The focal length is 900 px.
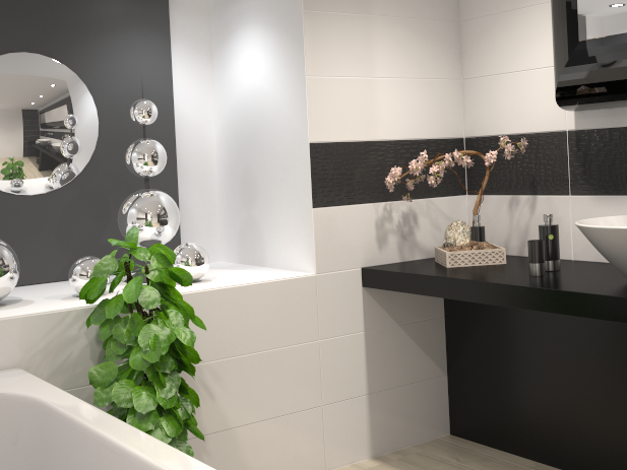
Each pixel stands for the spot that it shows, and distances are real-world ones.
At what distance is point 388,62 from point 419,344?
130cm

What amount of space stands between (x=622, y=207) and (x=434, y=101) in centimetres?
106

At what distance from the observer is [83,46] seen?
4.10 meters

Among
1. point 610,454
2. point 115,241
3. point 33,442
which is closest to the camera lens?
point 33,442

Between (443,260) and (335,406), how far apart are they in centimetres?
78

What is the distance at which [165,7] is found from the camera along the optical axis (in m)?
4.30

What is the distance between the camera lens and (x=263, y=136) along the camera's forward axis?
411cm

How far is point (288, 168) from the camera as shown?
13.0ft

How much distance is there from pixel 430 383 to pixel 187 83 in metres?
1.85

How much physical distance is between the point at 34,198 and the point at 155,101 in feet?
2.36

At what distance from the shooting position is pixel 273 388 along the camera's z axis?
3.76 meters

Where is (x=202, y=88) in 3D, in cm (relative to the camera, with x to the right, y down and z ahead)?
(-54, -72, 446)

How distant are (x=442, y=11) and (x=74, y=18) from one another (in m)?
1.68

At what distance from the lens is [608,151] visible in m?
3.59

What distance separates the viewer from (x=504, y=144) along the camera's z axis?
3.91 m

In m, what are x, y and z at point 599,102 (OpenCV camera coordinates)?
(1.13, -0.52, 3.45)

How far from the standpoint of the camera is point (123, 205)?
3.91 meters

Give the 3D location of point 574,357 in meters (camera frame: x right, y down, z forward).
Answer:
(1.06, 0.50, 3.61)

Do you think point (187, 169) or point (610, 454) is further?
point (187, 169)

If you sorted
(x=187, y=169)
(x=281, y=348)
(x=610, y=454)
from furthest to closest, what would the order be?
(x=187, y=169) > (x=281, y=348) > (x=610, y=454)

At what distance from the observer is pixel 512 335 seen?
3.90 m

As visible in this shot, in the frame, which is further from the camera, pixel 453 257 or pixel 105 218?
pixel 105 218
